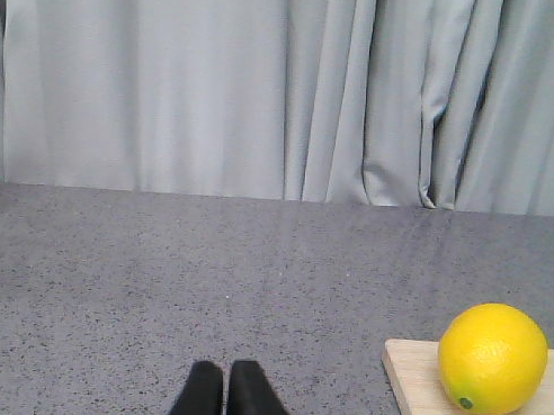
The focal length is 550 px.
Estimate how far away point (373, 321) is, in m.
0.493
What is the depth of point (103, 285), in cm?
52.3
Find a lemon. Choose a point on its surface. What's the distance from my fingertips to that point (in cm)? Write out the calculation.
Where the fingertips would meet: at (225, 400), depth ≈ 11.6 cm
Lemon: at (492, 346), depth ≈ 35.6 cm
Ahead = object depth − fingertip depth = 35.6 − 11.6 = 24.0 cm
Right of the fingertips ≈ 16.9 cm
Down from the fingertips ≈ 3.3 cm
Distance = √(ahead² + right² + down²) = √(24.0² + 16.9² + 3.3²) = 29.5 cm
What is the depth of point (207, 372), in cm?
10.7
